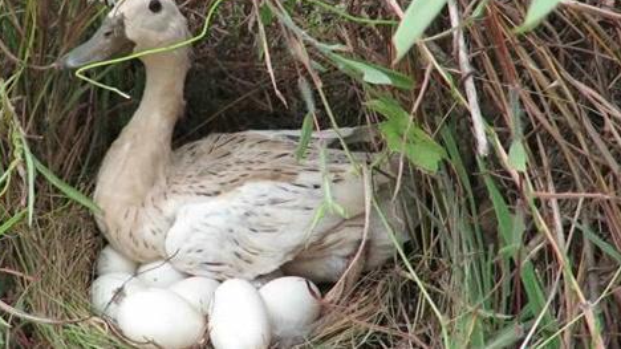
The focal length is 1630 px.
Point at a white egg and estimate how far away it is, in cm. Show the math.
Pixel: (113, 292)
Edges: (93, 304), (137, 278)
Size in pixels = sqrt((137 - 93)^2 + (304 - 278)^2) = 51 px
Physical size ≈ 3.9 cm
Depth = focal length * physical size / size in pixels = 1630 * 3.9 / 51 = 124.6 cm
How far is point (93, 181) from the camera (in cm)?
135.9
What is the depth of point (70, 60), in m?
1.248
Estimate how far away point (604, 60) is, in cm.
112.8
